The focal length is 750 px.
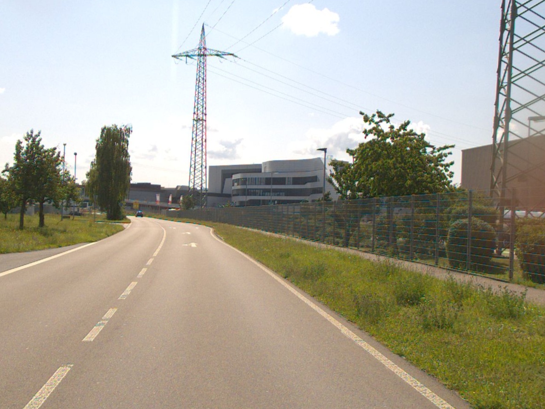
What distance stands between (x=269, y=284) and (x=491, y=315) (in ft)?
20.0

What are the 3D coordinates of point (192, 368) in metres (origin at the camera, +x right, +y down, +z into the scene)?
(-0.79, 1.54, 7.33)

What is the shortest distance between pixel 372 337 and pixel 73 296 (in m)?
6.33

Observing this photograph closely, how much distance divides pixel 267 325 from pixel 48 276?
8954mm

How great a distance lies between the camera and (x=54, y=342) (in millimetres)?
8796

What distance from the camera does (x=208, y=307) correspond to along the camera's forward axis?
40.2ft

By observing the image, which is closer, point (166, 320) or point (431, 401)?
point (431, 401)

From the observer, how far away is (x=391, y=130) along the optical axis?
1500 inches

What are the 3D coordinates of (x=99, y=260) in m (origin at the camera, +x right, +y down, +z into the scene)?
(-5.49, 1.71, 23.30)

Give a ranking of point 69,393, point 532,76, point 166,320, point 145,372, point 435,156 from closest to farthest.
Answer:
point 69,393
point 145,372
point 166,320
point 435,156
point 532,76

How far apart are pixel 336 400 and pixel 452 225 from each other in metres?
16.2

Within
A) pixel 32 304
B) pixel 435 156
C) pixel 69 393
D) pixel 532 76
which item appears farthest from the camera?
pixel 532 76

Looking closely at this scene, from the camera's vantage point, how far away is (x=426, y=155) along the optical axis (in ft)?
122

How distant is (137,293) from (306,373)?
24.5 feet

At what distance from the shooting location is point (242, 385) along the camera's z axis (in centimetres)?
671

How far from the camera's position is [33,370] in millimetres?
7112

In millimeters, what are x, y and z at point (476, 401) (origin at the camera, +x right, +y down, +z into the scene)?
(1688, 1557, 6306)

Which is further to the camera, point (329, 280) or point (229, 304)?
point (329, 280)

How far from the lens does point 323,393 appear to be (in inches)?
256

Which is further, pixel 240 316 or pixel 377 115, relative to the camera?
pixel 377 115

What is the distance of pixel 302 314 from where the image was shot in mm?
11557

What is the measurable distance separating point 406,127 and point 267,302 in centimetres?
2556

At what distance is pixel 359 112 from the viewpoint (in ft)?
111
